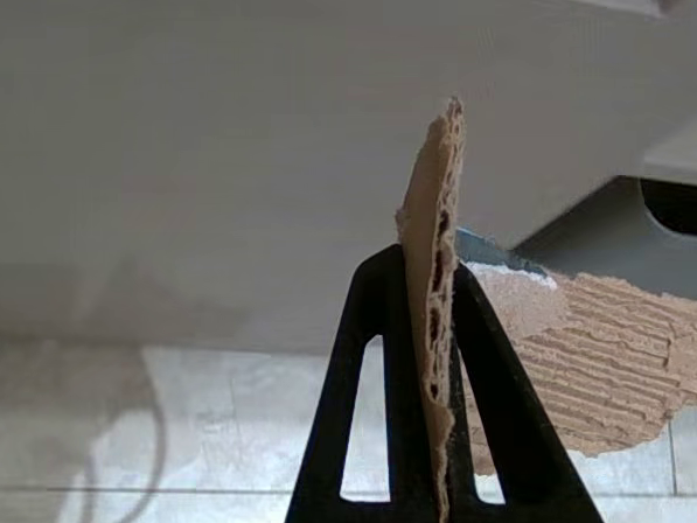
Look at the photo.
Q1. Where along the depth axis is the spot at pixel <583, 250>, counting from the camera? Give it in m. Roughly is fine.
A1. 0.54 meters

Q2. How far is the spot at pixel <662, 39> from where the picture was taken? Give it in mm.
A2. 231 millimeters

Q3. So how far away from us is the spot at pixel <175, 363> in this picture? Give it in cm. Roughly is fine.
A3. 71 centimeters

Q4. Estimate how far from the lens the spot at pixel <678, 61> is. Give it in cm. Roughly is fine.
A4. 24 centimeters

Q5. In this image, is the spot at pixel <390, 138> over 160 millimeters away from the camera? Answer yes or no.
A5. yes

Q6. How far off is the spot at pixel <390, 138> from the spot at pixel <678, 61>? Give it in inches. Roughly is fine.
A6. 4 inches

